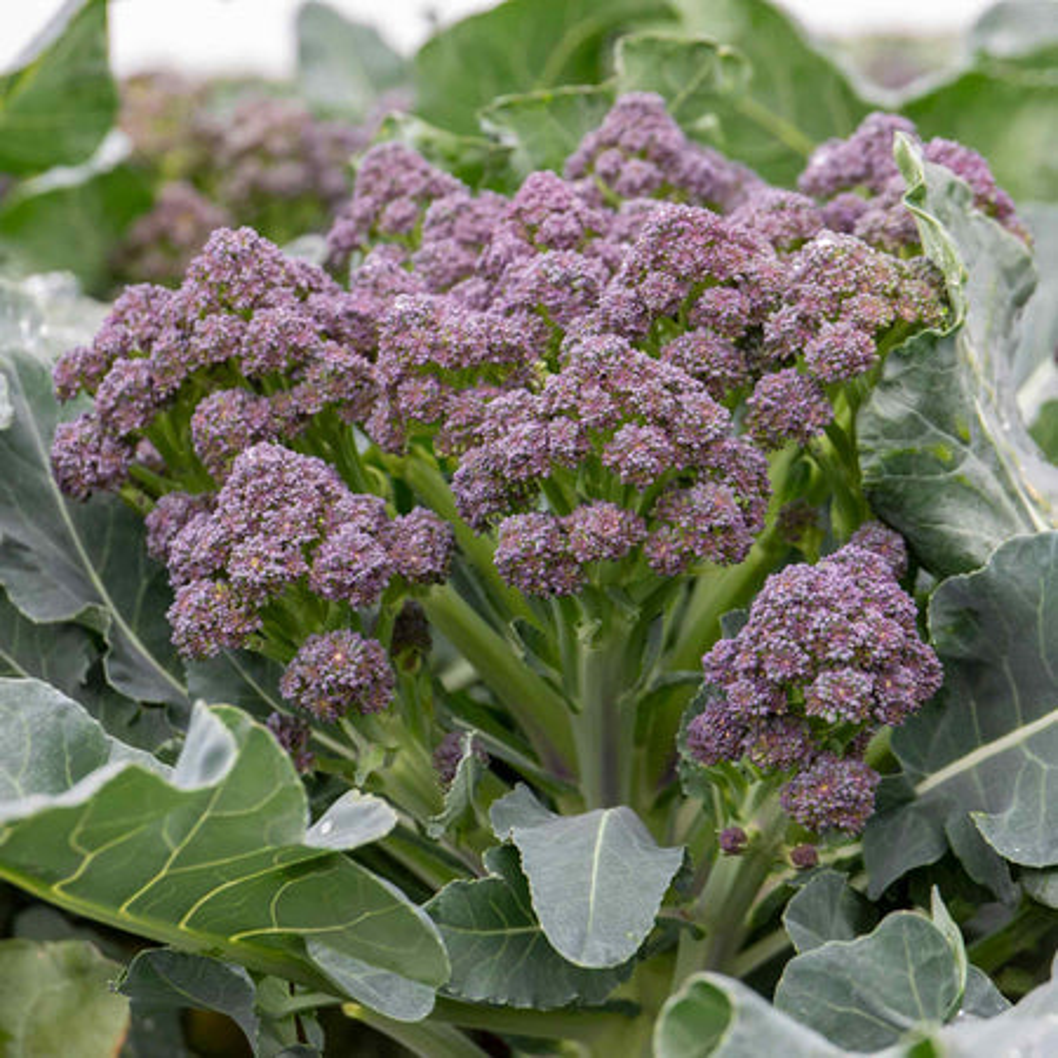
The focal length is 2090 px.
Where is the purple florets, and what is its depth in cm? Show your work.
Position in the image: (819, 680)
Opposite edges: (784, 805), (880, 532)
Span in pixels = √((880 - 784)² + (805 - 532)²) = 289 px
True span ≈ 5.6 cm
Depth = focal length × true span / span in pixels = 2090 × 5.6 / 289 = 40.5 cm
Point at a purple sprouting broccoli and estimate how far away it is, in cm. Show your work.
Position in the image: (215, 367)
Opposite edges: (55, 443), (382, 306)
Span in pixels = √((382 - 55)² + (443 - 306)²) = 355 px
True span ≈ 7.6 cm
Depth = focal length × true span / span in pixels = 2090 × 7.6 / 355 = 44.7 cm
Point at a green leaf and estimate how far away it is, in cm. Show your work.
Position in the image: (509, 943)
Opposite edges: (443, 889), (600, 1002)
Span in pixels = √((600 - 443)² + (1002 - 889)²) = 193 px
True span ≈ 3.9 cm
Depth = focal length × true span / span in pixels = 2090 × 3.9 / 193 = 42.2 cm
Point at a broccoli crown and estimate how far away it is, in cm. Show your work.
Position in the image: (532, 412)
Opposite edges: (59, 391), (941, 320)
Span in pixels = √((941 - 59)² + (391 - 320)²) = 885 px
True span ≈ 18.3 cm
Depth = focal length × true span / span in pixels = 2090 × 18.3 / 885 = 43.2 cm
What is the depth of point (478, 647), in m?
0.472
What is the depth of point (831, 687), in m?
0.394
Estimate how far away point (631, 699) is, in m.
0.456
